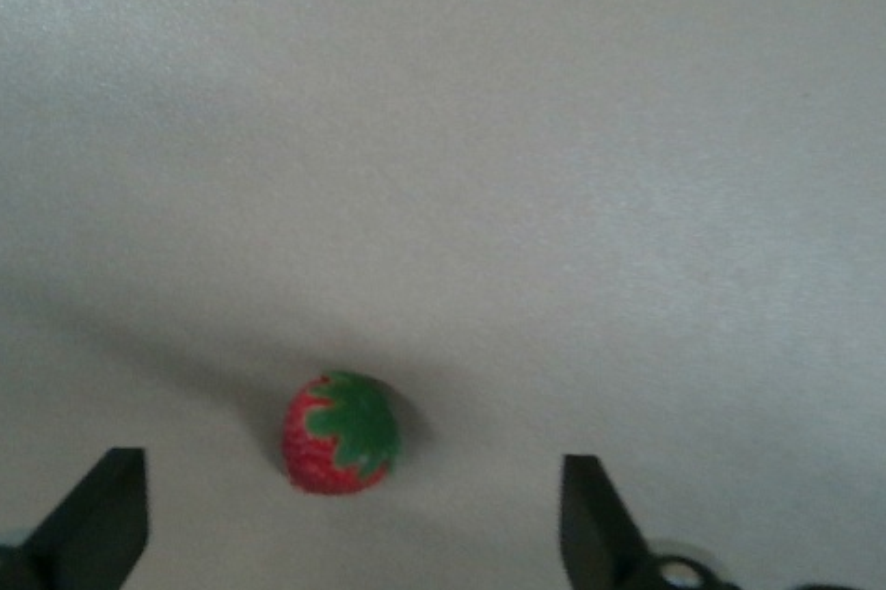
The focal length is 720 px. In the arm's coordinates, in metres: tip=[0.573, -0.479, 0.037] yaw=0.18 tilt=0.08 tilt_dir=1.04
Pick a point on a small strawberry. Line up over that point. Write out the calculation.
Small strawberry: pixel (341, 432)
Going straight down, the gripper lands at: (356, 474)
Offset right in the picture ≈ -0.003 m
Offset up in the picture ≈ 0.011 m
Picture right, in the arm's axes = (cos(yaw), sin(yaw)) = (cos(0.18), sin(0.18)) = (0.984, 0.179)
Picture up, in the arm's axes = (-sin(yaw), cos(yaw)) = (-0.179, 0.984)
Move = offset right · picture right + offset up · picture up = -0.003 · (0.984, 0.179) + 0.011 · (-0.179, 0.984) = (-0.005, 0.010) m
Target = tip + move = (0.573, -0.479) + (-0.005, 0.010) = (0.568, -0.469) m
Length of the move = √((-0.005)² + 0.010²) = 0.011 m
Lined up already (within 0.02 m)? 0.011 < 0.02, so yes
